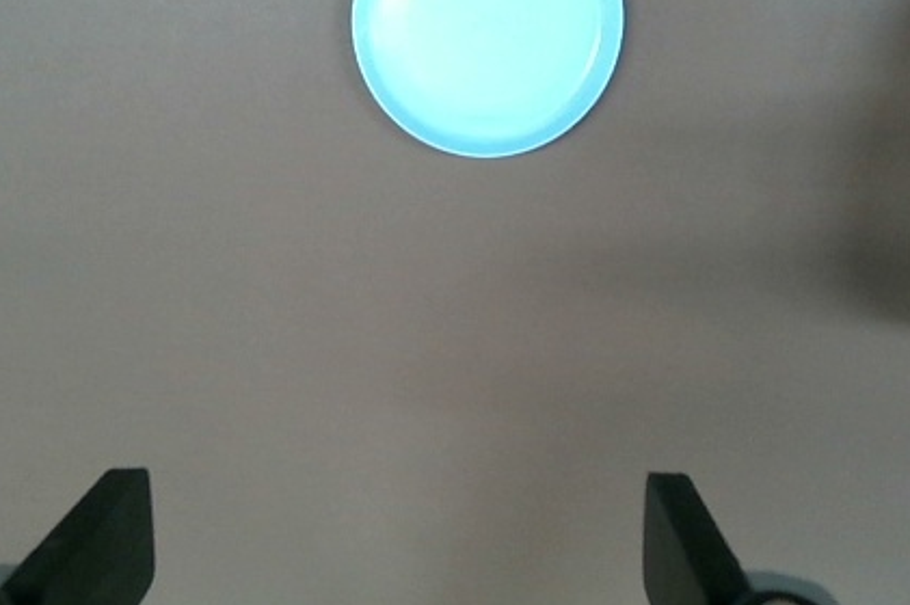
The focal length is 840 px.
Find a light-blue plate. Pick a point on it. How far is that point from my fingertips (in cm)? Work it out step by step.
Where the fingertips would meet: at (397, 520), depth ≈ 16.4 cm
Light-blue plate: at (489, 22), depth ≈ 58.5 cm
Forward = object depth - fingertip depth = 58.5 - 16.4 = 42.1 cm
Right of the fingertips ≈ 3.8 cm
Down from the fingertips ≈ -18.9 cm
Straight-line distance = √(forward² + right² + down²) = √(42.1² + 3.8² + (-18.9)²) = 46.3 cm
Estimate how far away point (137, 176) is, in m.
0.626
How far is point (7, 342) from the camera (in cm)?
65.9
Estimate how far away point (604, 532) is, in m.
0.670
